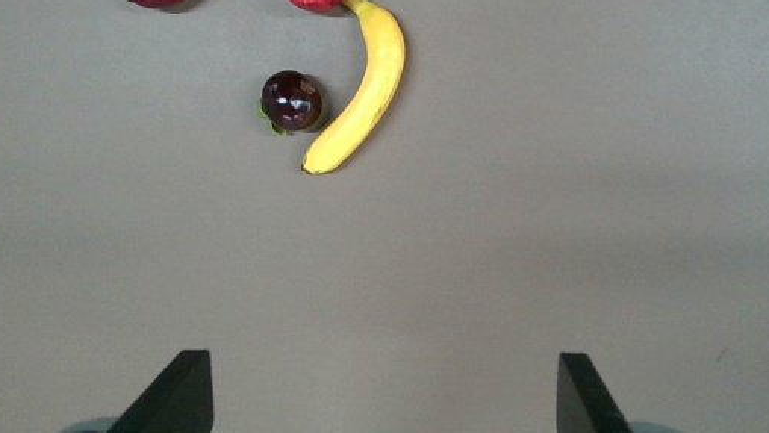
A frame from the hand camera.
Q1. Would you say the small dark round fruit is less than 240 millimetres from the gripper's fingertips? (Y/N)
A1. N.

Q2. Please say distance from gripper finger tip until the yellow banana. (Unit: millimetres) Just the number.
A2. 442

